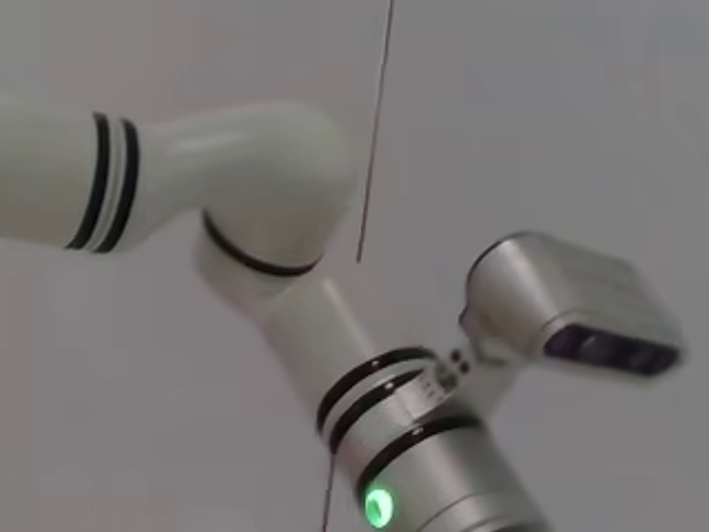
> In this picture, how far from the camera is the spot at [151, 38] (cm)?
74.4 centimeters.
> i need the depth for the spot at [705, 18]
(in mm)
787 millimeters.
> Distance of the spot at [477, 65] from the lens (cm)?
77.1 centimeters.
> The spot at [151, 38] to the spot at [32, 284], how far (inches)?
6.0 inches.
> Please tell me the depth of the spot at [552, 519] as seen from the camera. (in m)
0.800 meters.
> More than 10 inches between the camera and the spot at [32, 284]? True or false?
True.
